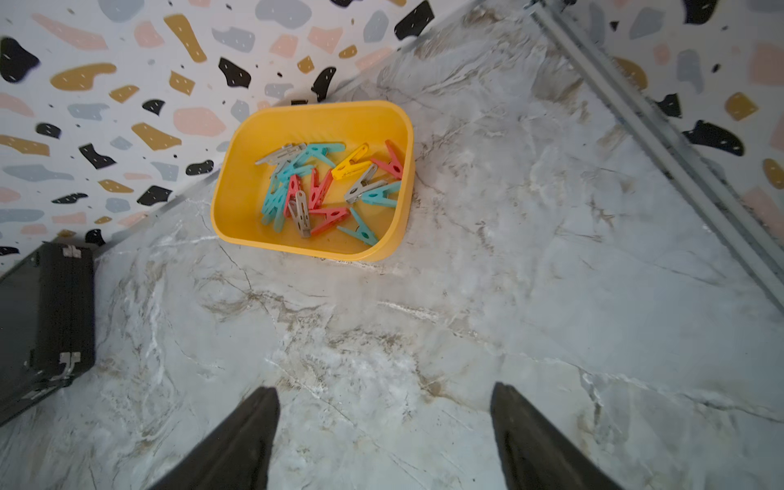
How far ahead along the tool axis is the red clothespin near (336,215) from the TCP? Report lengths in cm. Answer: 25.1 centimeters
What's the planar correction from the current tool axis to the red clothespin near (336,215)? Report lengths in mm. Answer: Left 64 millimeters, down 33 millimeters
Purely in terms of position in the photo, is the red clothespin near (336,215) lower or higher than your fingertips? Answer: Higher
